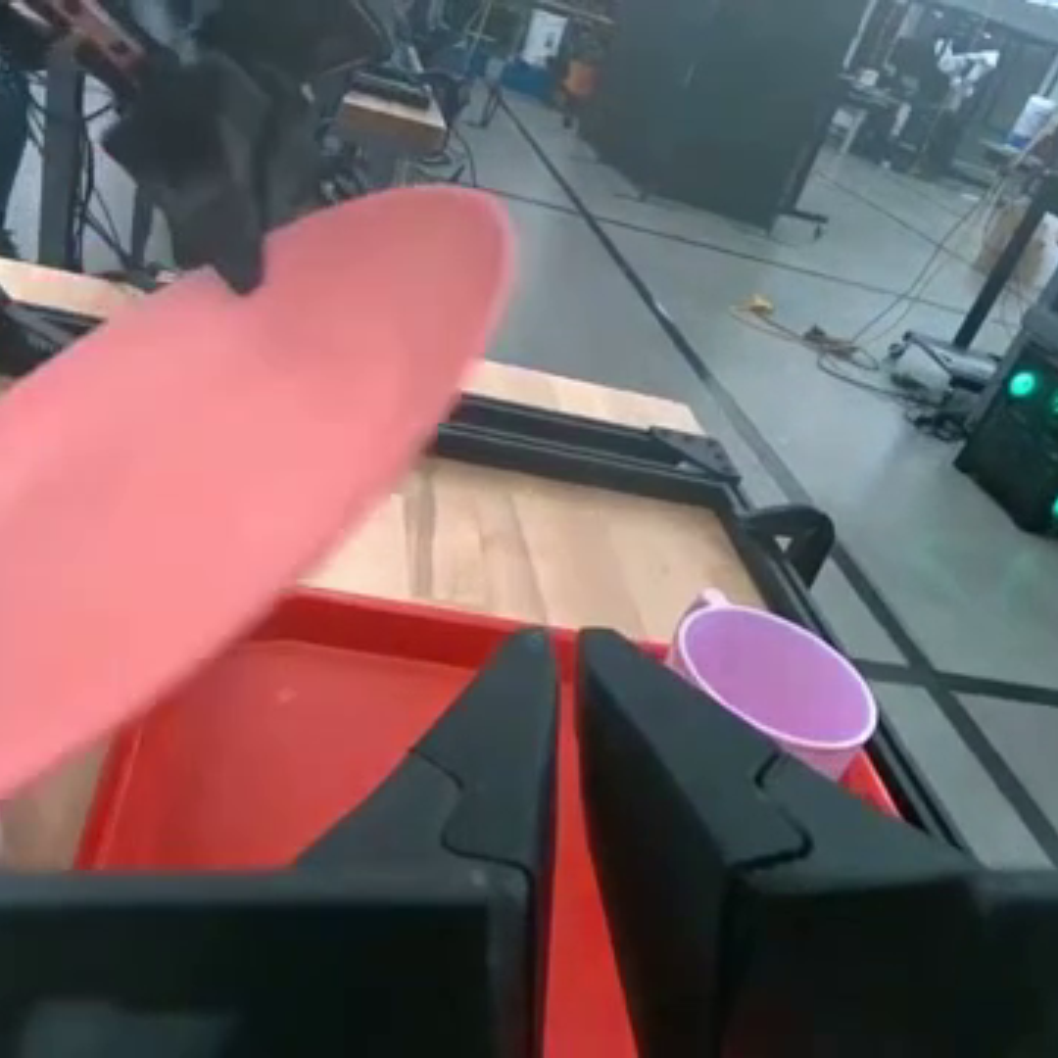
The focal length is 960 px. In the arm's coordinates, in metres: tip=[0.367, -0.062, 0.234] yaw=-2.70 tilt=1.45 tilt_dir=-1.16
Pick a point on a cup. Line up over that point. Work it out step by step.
Cup: pixel (768, 671)
Going straight down, the gripper lands: below the picture
Offset right in the picture ~ 0.159 m
Offset up in the picture ~ 0.255 m
Picture right, in the arm's axes = (cos(yaw), sin(yaw)) = (cos(-2.70), sin(-2.70)) = (-0.904, -0.427)
Picture up, in the arm's axes = (-sin(yaw), cos(yaw)) = (0.427, -0.904)
Move = offset right * picture right + offset up * picture up = 0.159 * (-0.904, -0.427) + 0.255 * (0.427, -0.904) = (-0.035, -0.298) m
Target = tip + move = (0.367, -0.062) + (-0.035, -0.298) = (0.332, -0.360) m
Distance to move = sqrt((-0.035)**2 + (-0.298)**2) = 0.300 m
Lined up before the move (within 0.02 m)? 0.300 >= 0.02, so no
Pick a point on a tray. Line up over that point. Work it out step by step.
Tray: pixel (280, 736)
Going straight down, the gripper lands: below the picture
Offset right in the picture ~ -0.042 m
Offset up in the picture ~ 0.237 m
Picture right, in the arm's axes = (cos(yaw), sin(yaw)) = (cos(-2.70), sin(-2.70)) = (-0.904, -0.427)
Picture up, in the arm's axes = (-sin(yaw), cos(yaw)) = (0.427, -0.904)
Move = offset right * picture right + offset up * picture up = -0.042 * (-0.904, -0.427) + 0.237 * (0.427, -0.904) = (0.139, -0.196) m
Target = tip + move = (0.367, -0.062) + (0.139, -0.196) = (0.506, -0.258) m
Distance to move = sqrt(0.139**2 + (-0.196)**2) = 0.240 m
Lined up before the move (within 0.02 m)? 0.240 >= 0.02, so no
